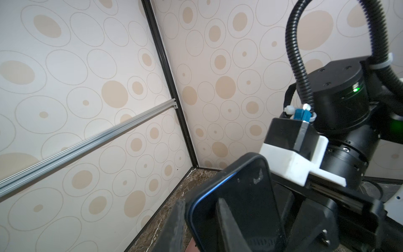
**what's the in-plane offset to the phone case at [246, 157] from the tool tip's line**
3.8 centimetres to the right, then 1.8 centimetres up.

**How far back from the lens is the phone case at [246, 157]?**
11.0 centimetres.

